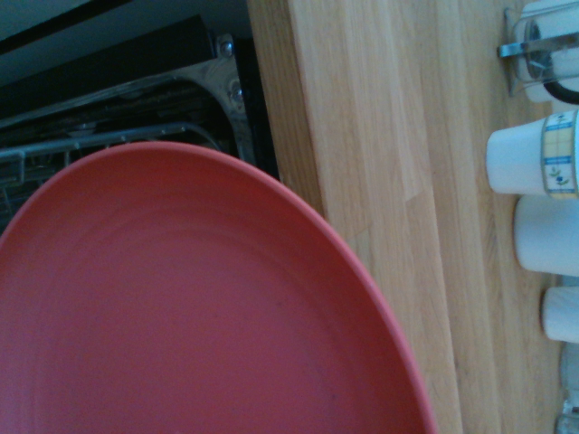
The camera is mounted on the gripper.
[INFO] nearer item, pixel (536, 344) vs the wooden worktop near (380, 181): The wooden worktop near (380, 181)
[INFO] pixel (356, 136)/pixel (565, 406) closer to camera: Pixel (356, 136)
[INFO] estimated depth of pixel (521, 143): 19.7 inches
[INFO] sensor-to-pixel (501, 252) distance: 21.3 inches
[INFO] true distance pixel (565, 406) to pixel (501, 252): 13.9 inches
